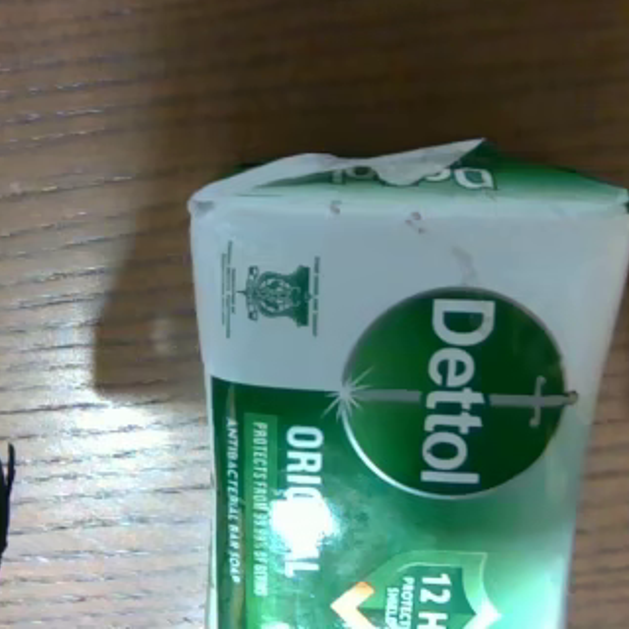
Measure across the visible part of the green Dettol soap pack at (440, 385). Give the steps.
Actual span: about 4.9 cm
Endpoints: (207, 385), (598, 385)
Span in the image = 598 - 207 = 391 px
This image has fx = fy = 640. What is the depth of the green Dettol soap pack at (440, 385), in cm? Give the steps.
Distance from the camera = focal length * actual span / span in the image = 640 * 4.9 / 391 = 8.0 cm
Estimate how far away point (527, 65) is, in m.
0.095
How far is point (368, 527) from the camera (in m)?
0.084
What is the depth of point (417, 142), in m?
0.099
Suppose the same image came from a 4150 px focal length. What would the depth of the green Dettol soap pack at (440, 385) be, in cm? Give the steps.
Distance from the camera = focal length * actual span / span in the image = 4150 * 4.9 / 391 = 52.0 cm
